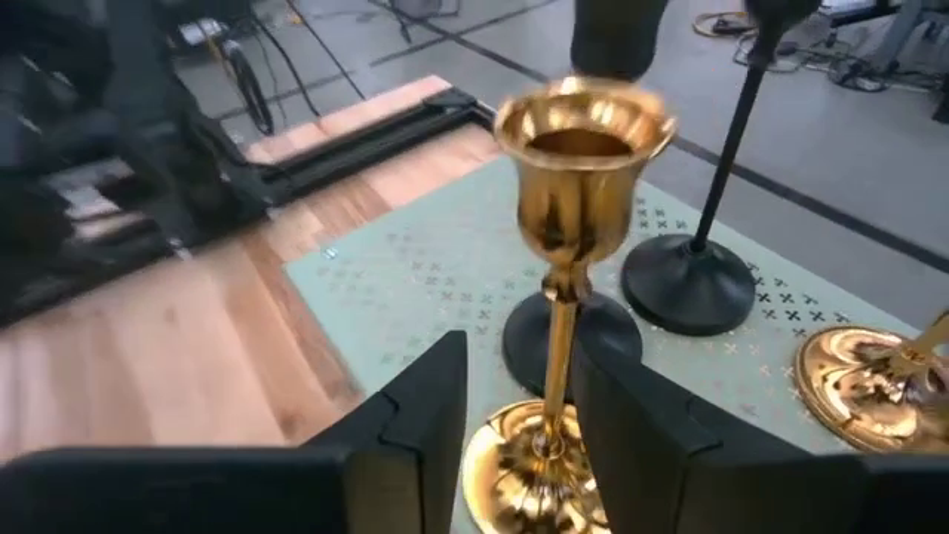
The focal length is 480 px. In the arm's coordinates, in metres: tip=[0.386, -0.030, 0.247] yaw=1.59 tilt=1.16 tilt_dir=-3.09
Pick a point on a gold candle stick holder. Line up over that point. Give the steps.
Gold candle stick holder: pixel (584, 131)
Going straight down, the gripper lands at: (528, 511)
Error right in the image ≈ 0.015 m
Error up in the image ≈ 0.025 m
Image right, in the arm's axes = (cos(yaw), sin(yaw)) = (cos(1.59), sin(1.59)) = (-0.019, 1.000)
Image up, in the arm's axes = (-sin(yaw), cos(yaw)) = (-1.000, -0.019)
Move = error right × image right + error up × image up = 0.015 × (-0.019, 1.000) + 0.025 × (-1.000, -0.019) = (-0.025, 0.015) m
Target = tip + move = (0.386, -0.030) + (-0.025, 0.015) = (0.361, -0.015) m
Length of the move = √((-0.025)² + 0.015²) = 0.029 m
Lined up before the move (within 0.02 m)? 0.029 ≥ 0.02, so no
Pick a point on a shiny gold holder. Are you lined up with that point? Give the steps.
Shiny gold holder: pixel (871, 376)
Going straight down, the gripper lands at: (528, 511)
Error right in the image ≈ 0.153 m
Error up in the image ≈ 0.051 m
Image right, in the arm's axes = (cos(yaw), sin(yaw)) = (cos(1.59), sin(1.59)) = (-0.019, 1.000)
Image up, in the arm's axes = (-sin(yaw), cos(yaw)) = (-1.000, -0.019)
Move = error right × image right + error up × image up = 0.153 × (-0.019, 1.000) + 0.051 × (-1.000, -0.019) = (-0.054, 0.152) m
Target = tip + move = (0.386, -0.030) + (-0.054, 0.152) = (0.332, 0.122) m
Length of the move = √((-0.054)² + 0.152²) = 0.161 m
Lined up (within 0.02 m)? 0.161 ≥ 0.02, so no
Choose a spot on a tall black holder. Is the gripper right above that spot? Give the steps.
Tall black holder: pixel (687, 281)
Going straight down, the gripper lands at: (528, 511)
Error right in the image ≈ 0.090 m
Error up in the image ≈ 0.107 m
Image right, in the arm's axes = (cos(yaw), sin(yaw)) = (cos(1.59), sin(1.59)) = (-0.019, 1.000)
Image up, in the arm's axes = (-sin(yaw), cos(yaw)) = (-1.000, -0.019)
Move = error right × image right + error up × image up = 0.090 × (-0.019, 1.000) + 0.107 × (-1.000, -0.019) = (-0.109, 0.088) m
Target = tip + move = (0.386, -0.030) + (-0.109, 0.088) = (0.277, 0.058) m
Length of the move = √((-0.109)² + 0.088²) = 0.140 m
Lined up (within 0.02 m)? 0.140 ≥ 0.02, so no
